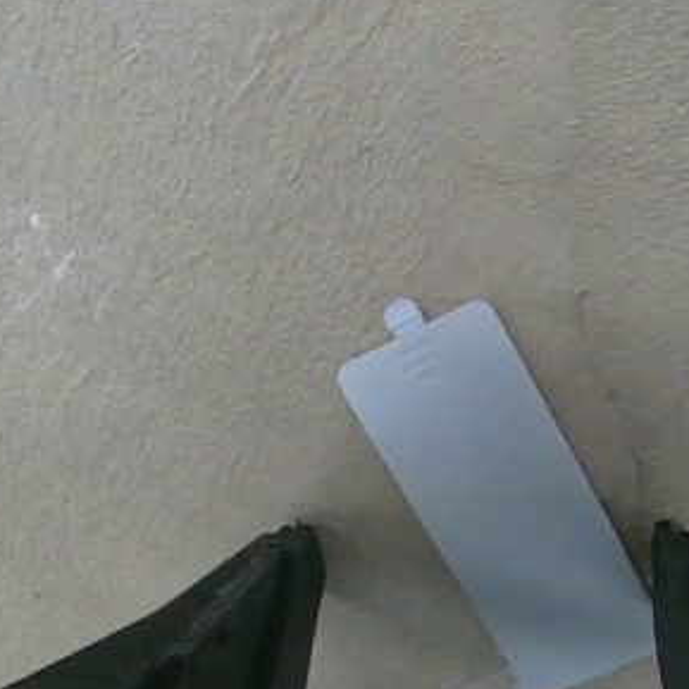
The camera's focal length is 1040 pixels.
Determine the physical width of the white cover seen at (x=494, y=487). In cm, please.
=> 2.5
